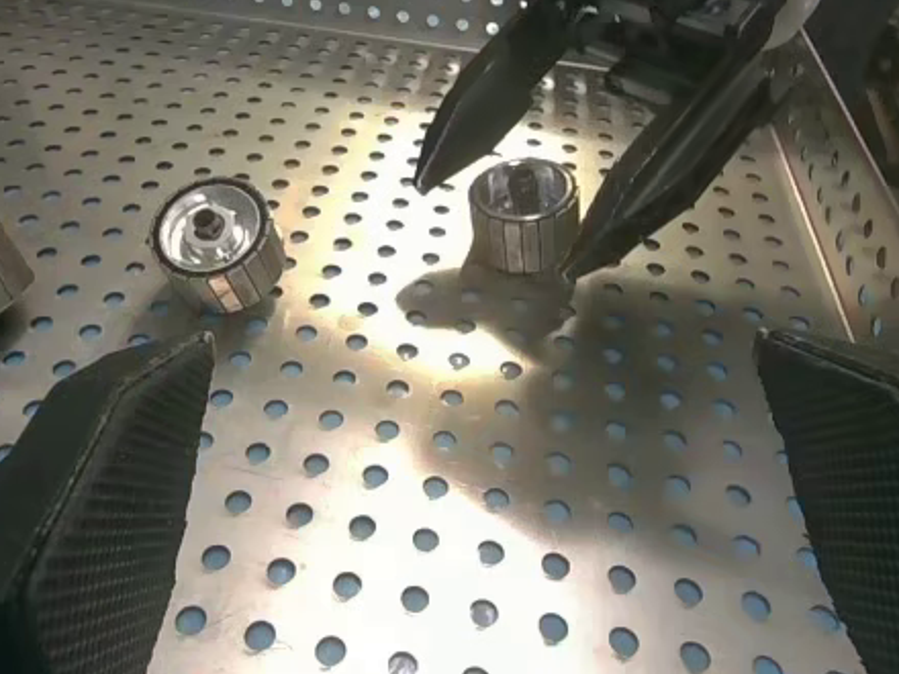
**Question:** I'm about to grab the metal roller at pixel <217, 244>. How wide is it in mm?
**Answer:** It's about 32 mm across.

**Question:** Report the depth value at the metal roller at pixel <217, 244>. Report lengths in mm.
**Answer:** The metal roller at pixel <217, 244> sits about 224 mm away.

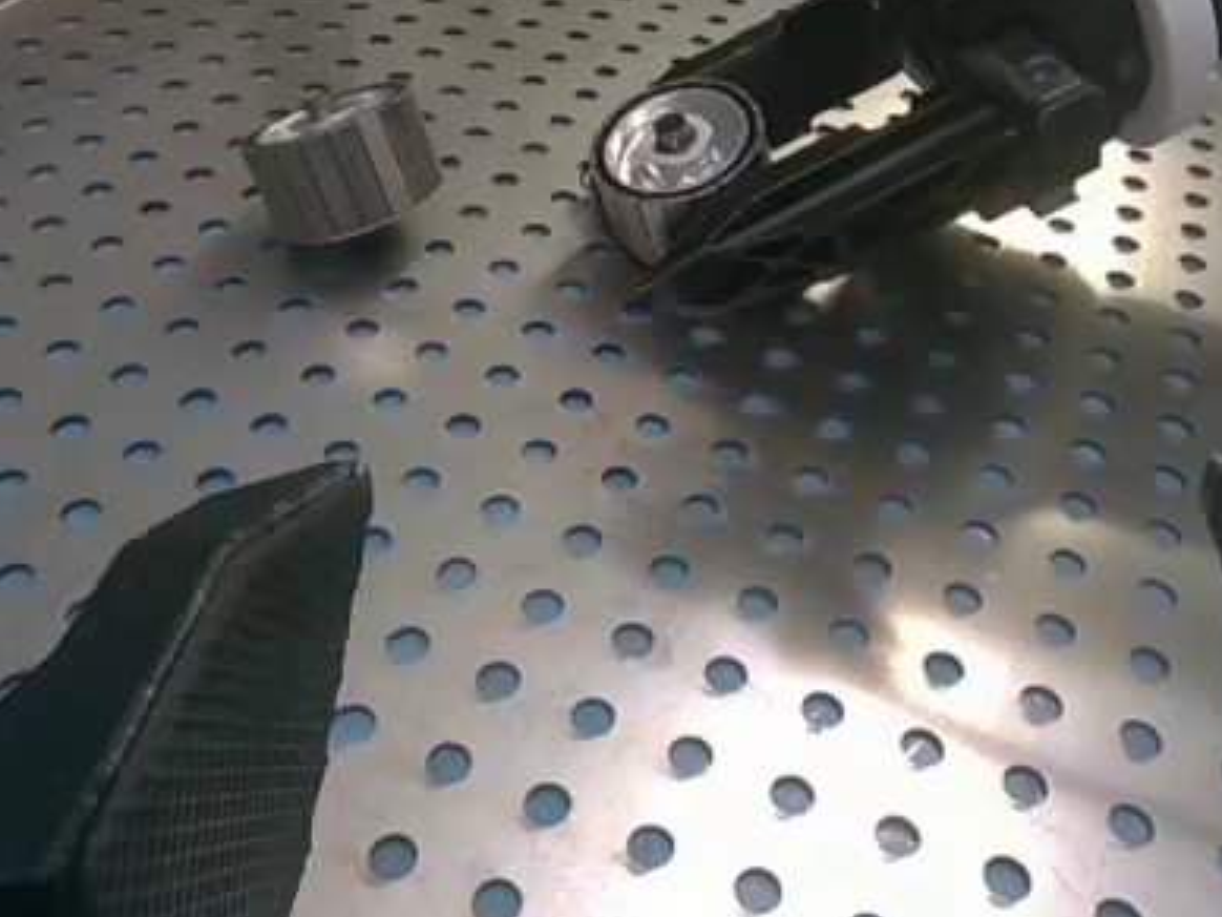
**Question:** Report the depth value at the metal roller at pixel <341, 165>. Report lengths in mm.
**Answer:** The metal roller at pixel <341, 165> sits about 233 mm away.

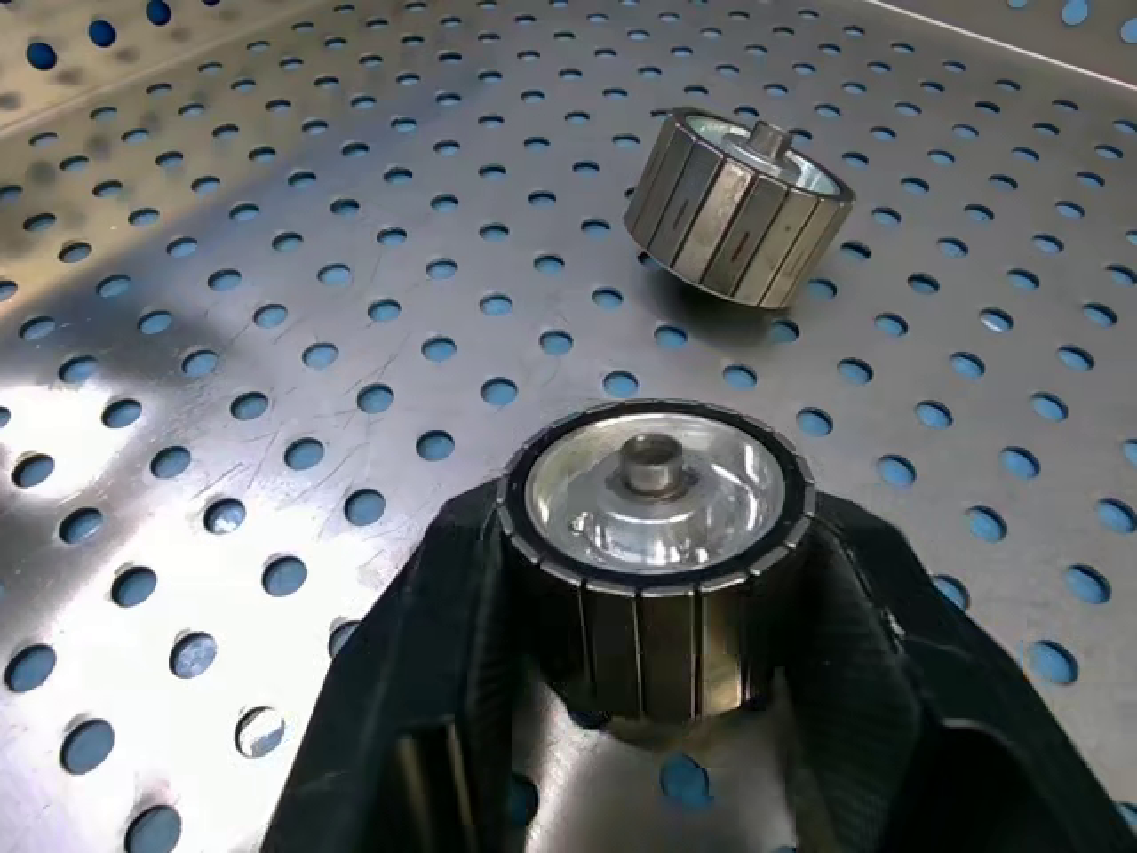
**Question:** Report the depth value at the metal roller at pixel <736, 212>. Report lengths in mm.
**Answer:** The metal roller at pixel <736, 212> sits about 114 mm away.

